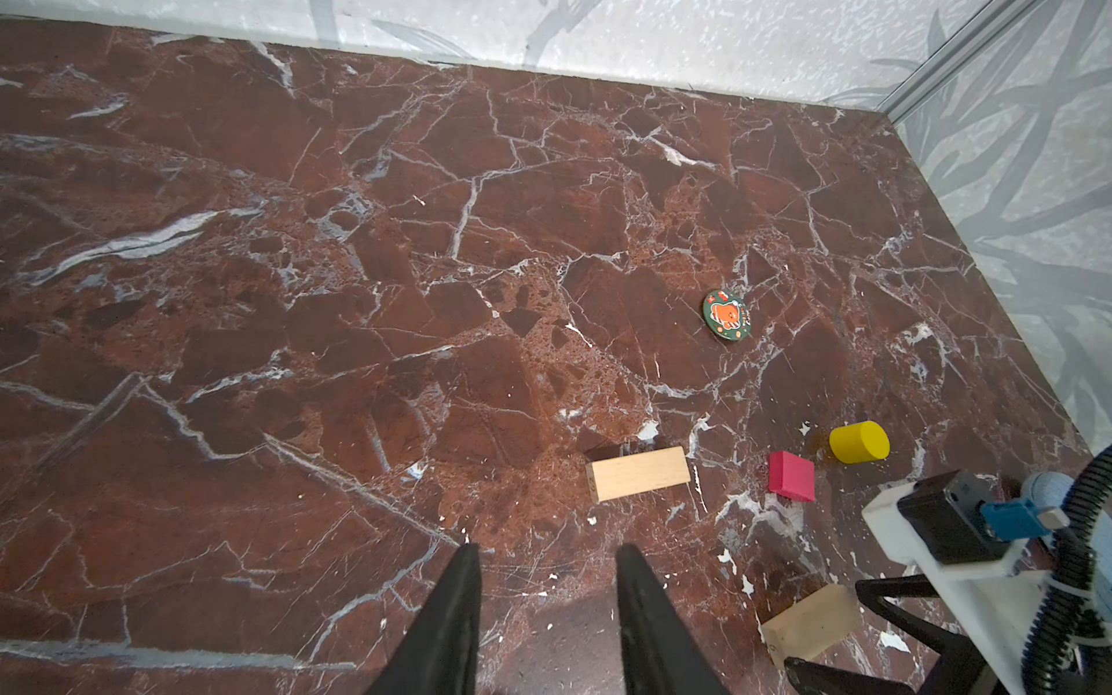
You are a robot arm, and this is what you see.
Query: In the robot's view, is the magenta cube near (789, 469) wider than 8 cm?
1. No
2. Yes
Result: 1
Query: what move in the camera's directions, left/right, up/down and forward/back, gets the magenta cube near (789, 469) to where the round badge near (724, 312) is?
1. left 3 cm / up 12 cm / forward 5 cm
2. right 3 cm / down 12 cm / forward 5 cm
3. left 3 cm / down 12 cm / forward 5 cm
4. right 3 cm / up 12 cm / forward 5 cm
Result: 1
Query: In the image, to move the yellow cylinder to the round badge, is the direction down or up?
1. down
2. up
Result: 2
